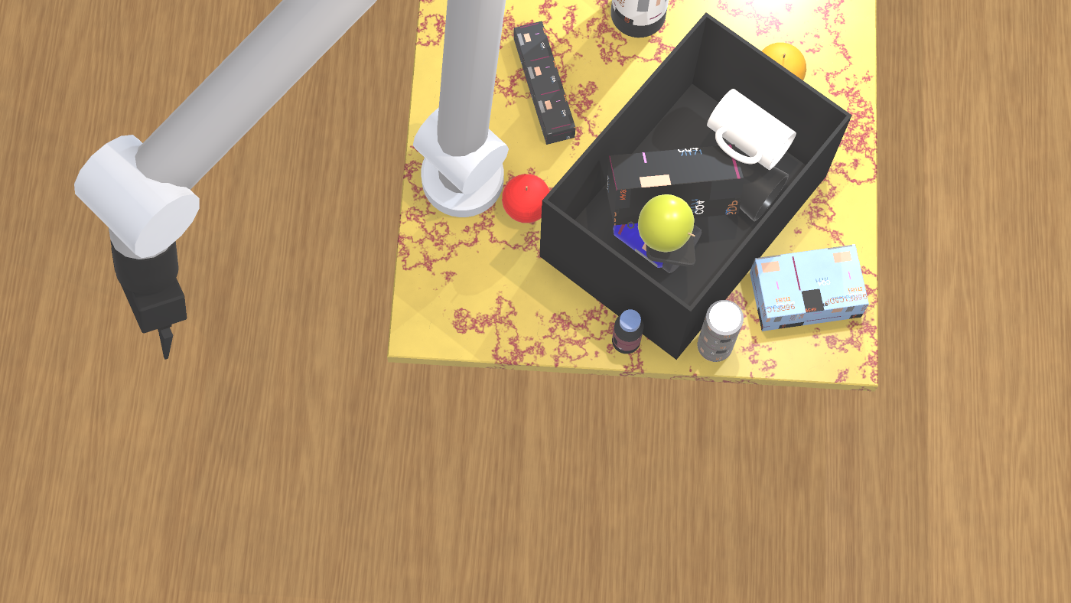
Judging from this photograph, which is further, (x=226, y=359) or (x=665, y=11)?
(x=226, y=359)

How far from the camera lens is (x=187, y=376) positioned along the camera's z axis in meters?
3.52

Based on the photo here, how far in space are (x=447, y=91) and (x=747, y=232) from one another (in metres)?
0.56

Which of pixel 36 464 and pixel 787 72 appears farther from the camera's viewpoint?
pixel 36 464

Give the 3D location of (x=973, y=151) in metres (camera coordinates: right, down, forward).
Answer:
(0.912, -0.311, 3.702)

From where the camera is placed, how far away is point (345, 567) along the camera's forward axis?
133.71 inches

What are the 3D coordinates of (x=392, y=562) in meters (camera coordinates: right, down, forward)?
(-0.274, 0.500, 3.400)

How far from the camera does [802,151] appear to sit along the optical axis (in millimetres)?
2705

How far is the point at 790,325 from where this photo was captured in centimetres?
264.2

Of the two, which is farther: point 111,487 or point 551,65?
point 111,487

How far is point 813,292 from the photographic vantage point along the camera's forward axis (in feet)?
8.54

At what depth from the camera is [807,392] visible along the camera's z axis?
3.52 m

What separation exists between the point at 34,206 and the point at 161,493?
0.67 m

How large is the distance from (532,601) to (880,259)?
99.5cm

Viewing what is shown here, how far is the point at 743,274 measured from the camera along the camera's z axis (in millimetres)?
2646

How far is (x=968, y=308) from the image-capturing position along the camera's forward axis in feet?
11.77

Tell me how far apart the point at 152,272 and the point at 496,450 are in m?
1.49
